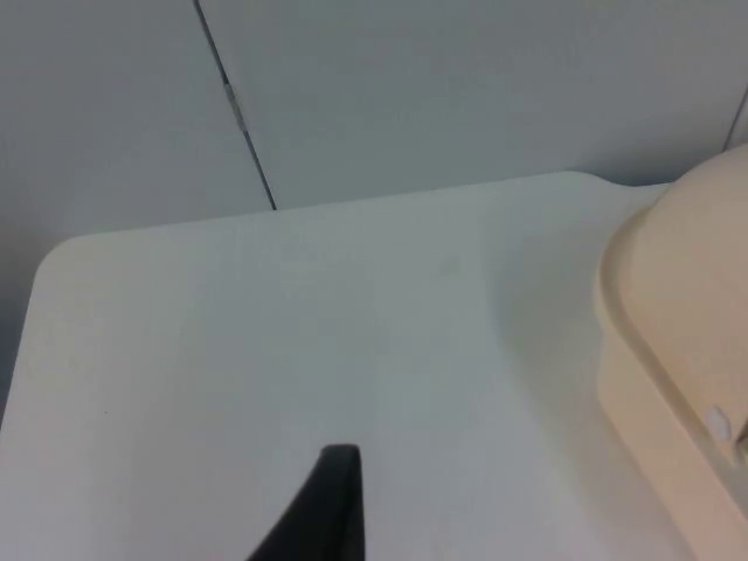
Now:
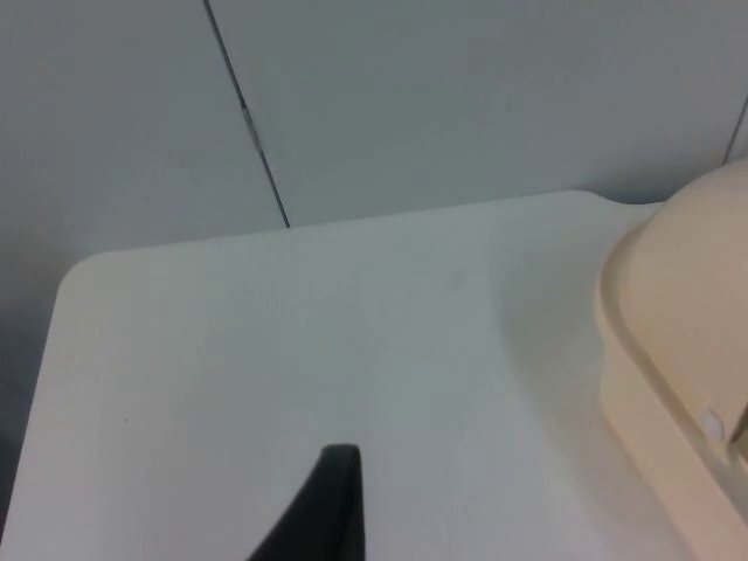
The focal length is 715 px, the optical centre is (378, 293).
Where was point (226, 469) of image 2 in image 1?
[209, 462]
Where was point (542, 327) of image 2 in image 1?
[538, 315]
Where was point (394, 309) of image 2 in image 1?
[385, 295]
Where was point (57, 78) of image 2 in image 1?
[28, 52]
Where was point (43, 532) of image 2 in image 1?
[19, 527]
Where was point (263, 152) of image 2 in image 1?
[247, 131]
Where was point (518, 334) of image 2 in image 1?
[513, 322]
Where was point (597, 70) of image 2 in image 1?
[598, 46]
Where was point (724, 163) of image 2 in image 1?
[727, 143]
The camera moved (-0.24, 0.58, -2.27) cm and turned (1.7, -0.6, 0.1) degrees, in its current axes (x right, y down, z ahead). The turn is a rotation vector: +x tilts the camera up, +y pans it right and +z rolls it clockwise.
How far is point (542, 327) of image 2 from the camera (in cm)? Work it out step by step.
In image 1: (538, 315)
Lens distortion: small
Without the rotation = (538, 315) rotated by (-1.7, 0.6, -0.1) degrees = (546, 336)
Parallax in y = 336 - 327 = 9 px, too small to triangulate
Depth ≈ 58.5 cm
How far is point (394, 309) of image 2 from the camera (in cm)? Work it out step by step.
In image 1: (385, 295)
Lens distortion: small
Without the rotation = (385, 295) rotated by (-1.7, 0.6, -0.1) degrees = (393, 316)
Parallax in y = 316 - 309 = 7 px, too small to triangulate
Depth ≈ 61.3 cm
